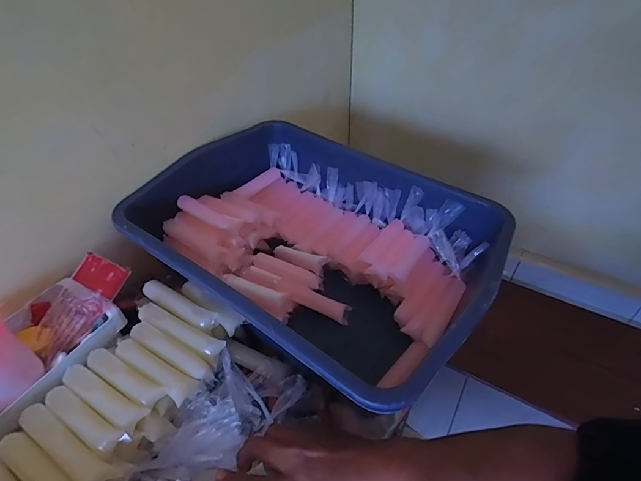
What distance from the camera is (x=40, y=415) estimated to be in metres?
0.395

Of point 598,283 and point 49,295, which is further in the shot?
point 598,283

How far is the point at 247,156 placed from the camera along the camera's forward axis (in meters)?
0.700

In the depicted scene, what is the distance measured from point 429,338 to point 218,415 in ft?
0.939

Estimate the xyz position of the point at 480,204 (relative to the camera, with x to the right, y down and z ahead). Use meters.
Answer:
(0.234, -0.052, 0.553)

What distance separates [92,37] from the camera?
478mm

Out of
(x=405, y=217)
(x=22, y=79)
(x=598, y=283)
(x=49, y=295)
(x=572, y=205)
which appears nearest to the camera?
(x=22, y=79)

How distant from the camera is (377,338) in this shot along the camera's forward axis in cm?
54.2

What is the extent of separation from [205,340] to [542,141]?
762 millimetres

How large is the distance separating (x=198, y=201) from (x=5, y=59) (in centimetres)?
28.4

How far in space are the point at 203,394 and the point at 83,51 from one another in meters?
0.444

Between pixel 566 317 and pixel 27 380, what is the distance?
1141mm

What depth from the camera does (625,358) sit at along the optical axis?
923mm

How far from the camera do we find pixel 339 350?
0.550 m

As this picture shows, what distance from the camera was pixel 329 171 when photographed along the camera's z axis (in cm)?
67.3

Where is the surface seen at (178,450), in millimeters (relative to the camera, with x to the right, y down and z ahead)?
(-157, 233, 418)

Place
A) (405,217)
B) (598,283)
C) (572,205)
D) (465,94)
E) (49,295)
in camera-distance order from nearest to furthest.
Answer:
(49,295)
(405,217)
(465,94)
(572,205)
(598,283)

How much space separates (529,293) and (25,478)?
110.6 cm

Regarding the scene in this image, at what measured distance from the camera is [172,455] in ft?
1.367

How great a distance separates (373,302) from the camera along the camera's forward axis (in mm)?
587

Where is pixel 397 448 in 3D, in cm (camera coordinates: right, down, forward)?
(7.3, 19.8, 35.8)

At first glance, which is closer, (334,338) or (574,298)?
(334,338)

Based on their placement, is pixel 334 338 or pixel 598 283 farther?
pixel 598 283
